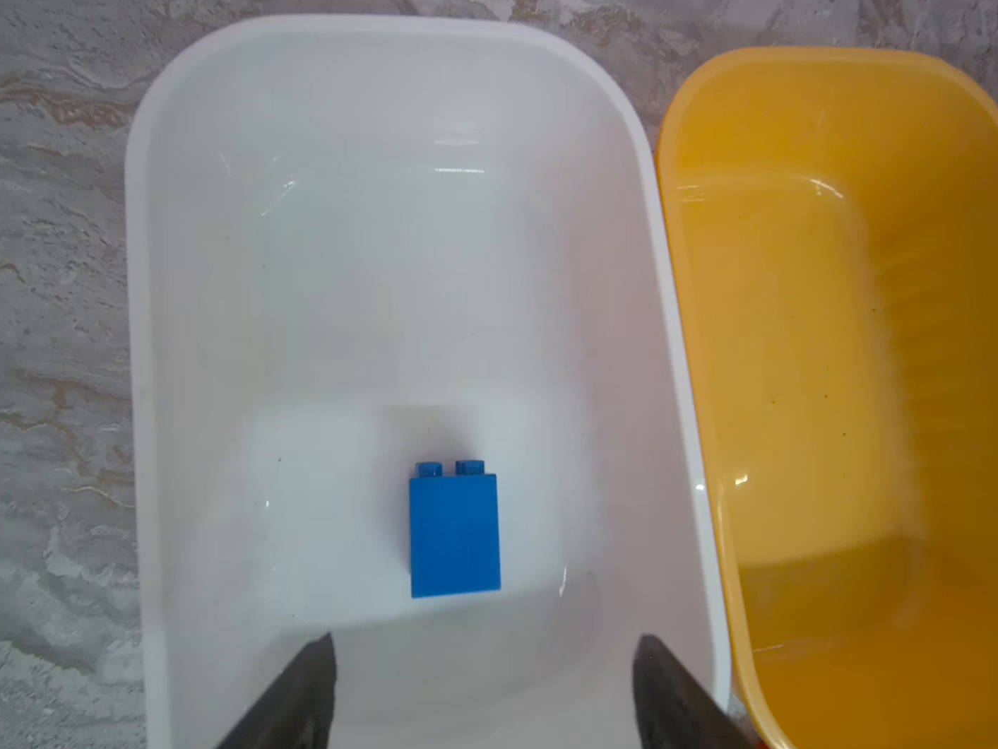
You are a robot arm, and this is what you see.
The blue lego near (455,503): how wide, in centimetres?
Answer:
roughly 3.0 centimetres
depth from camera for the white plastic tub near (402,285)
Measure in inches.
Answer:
roughly 8.1 inches
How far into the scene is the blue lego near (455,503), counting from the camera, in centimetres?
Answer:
roughly 16.9 centimetres
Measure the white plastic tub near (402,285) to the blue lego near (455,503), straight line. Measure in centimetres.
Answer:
roughly 9.2 centimetres
